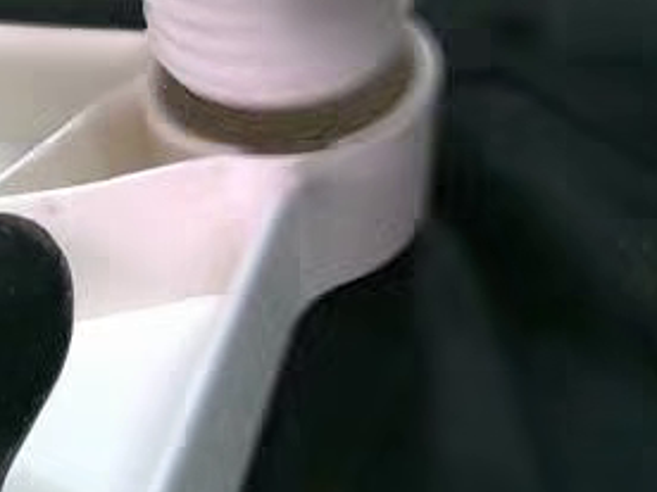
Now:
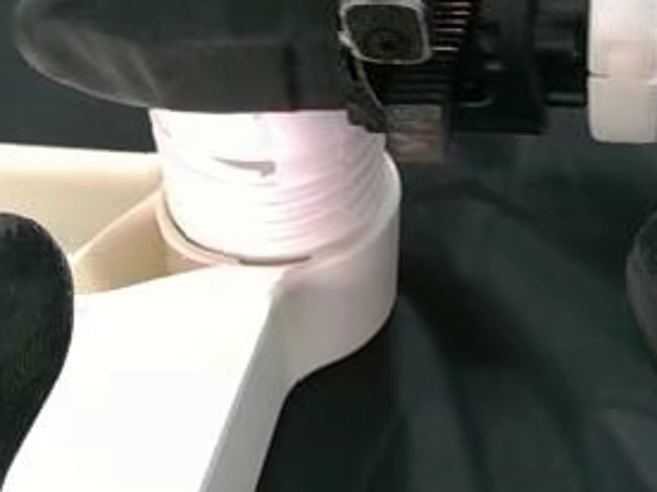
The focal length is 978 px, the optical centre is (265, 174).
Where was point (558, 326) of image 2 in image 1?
[606, 237]
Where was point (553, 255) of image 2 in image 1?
[597, 159]
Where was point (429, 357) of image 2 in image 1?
[456, 271]
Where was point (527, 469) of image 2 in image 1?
[576, 398]
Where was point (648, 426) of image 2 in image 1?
out of view
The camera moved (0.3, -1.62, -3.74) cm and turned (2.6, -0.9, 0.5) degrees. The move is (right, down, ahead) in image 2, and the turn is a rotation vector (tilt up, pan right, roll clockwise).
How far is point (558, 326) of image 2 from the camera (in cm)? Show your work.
In image 1: (606, 237)
Lens distortion: small
Corrected for the turn = (606, 237) rotated by (-2.6, 0.9, -0.5) degrees = (625, 279)
Parallax in x = 625 − 558 = 67 px
Pixels from centre = 625 − 265 = 360 px
Depth = (focal length × move right − pixels from centre × move ahead) ÷ parallax = (978 × 0.3 − 360 × (-3.74)) ÷ 67 = (293.4 − (-1346.4)) ÷ 67 = 1639.8 ÷ 67 = 24.5 cm
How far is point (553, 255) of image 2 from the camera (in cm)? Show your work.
In image 1: (597, 159)
Lens distortion: small
Corrected for the turn = (597, 159) rotated by (-2.6, 0.9, -0.5) degrees = (614, 200)
Parallax in x = 614 − 553 = 61 px
Pixels from centre = 614 − 265 = 349 px
Depth = (focal length × move right − pixels from centre × move ahead) ÷ parallax = (978 × 0.3 − 349 × (-3.74)) ÷ 61 = (293.4 − (-1305.26)) ÷ 61 = 1598.66 ÷ 61 = 26.2 cm
